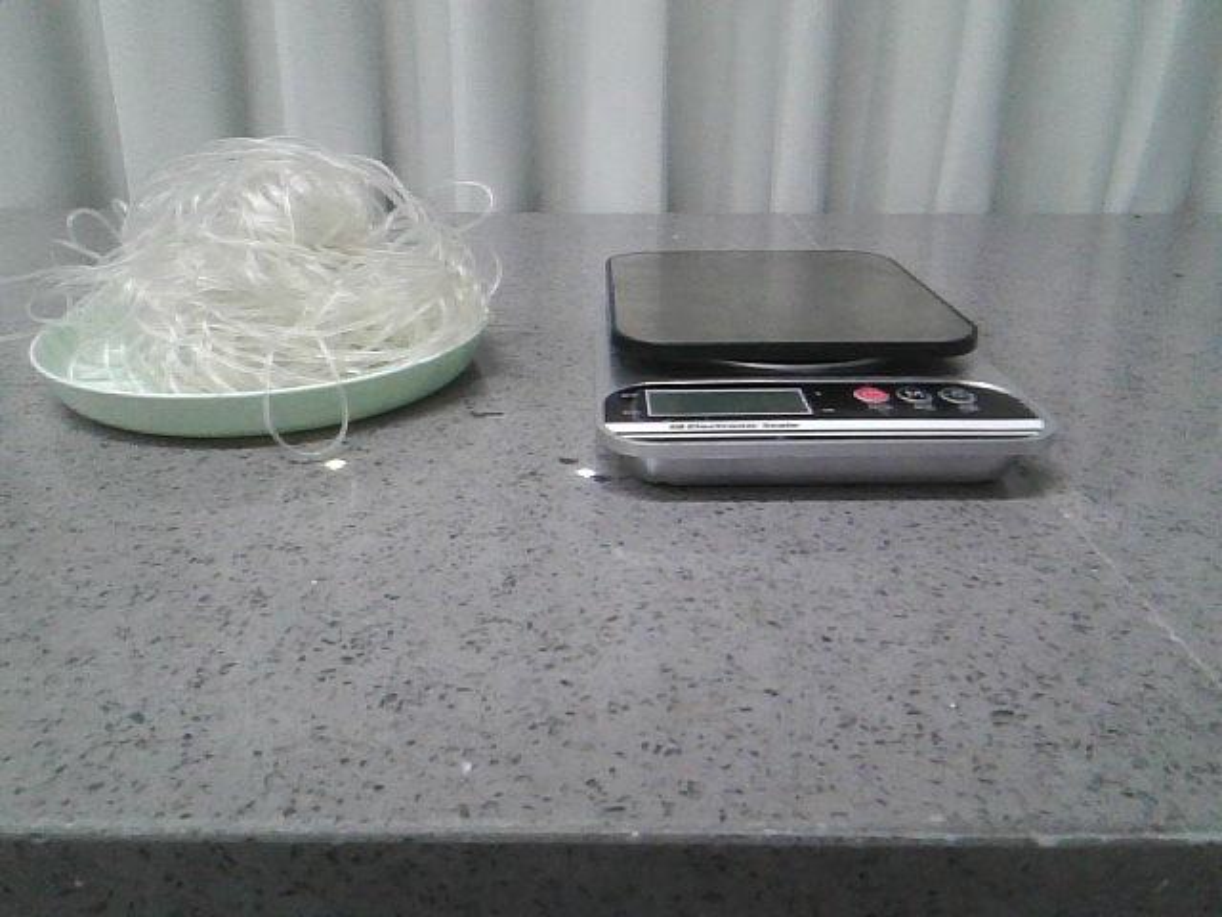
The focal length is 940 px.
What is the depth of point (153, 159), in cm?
75.2
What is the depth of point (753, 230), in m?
0.820
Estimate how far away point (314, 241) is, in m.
0.374
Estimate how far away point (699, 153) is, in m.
0.823
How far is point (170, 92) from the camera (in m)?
0.738
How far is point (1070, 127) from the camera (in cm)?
80.1
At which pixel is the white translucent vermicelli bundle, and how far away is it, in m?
(260, 264), 0.343 m
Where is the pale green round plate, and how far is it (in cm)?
(220, 377), 34.3 cm
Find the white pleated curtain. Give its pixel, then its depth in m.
(564, 107), 0.804 m
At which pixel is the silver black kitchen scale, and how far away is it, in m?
(783, 369), 0.343 m
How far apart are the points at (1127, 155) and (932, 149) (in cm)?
14.7
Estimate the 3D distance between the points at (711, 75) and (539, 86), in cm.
14.7
